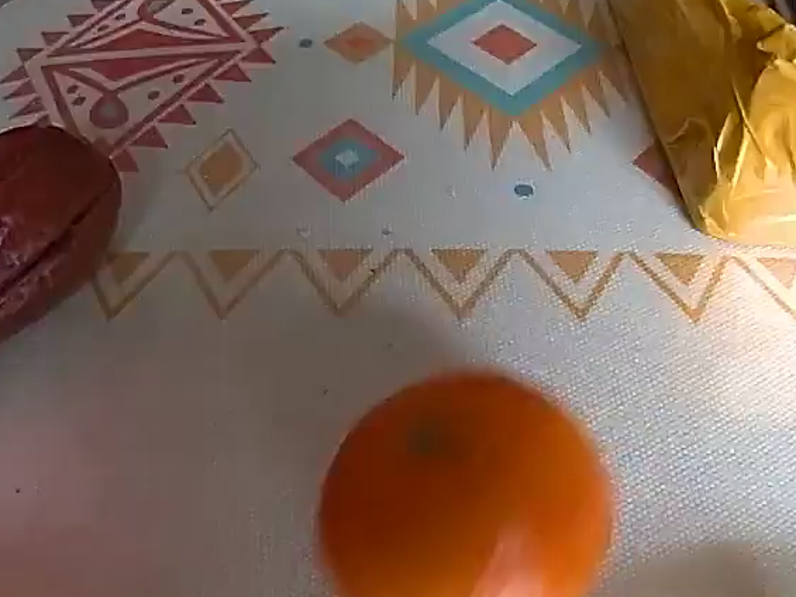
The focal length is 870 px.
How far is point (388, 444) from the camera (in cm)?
10.4
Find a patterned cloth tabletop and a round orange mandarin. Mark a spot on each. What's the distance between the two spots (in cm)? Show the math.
Patterned cloth tabletop: pixel (376, 186), depth ≈ 16.8 cm
Round orange mandarin: pixel (462, 513), depth ≈ 9.6 cm
Offset in the image plane ≈ 5.3 cm
Depth offset = 16.8 - 9.6 = 7.2 cm
Distance = √(offset in the image plane² + depth offset²) = √(5.3² + 7.2²) = 8.9 cm
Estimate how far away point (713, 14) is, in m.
0.140
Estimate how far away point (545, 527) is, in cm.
9.5
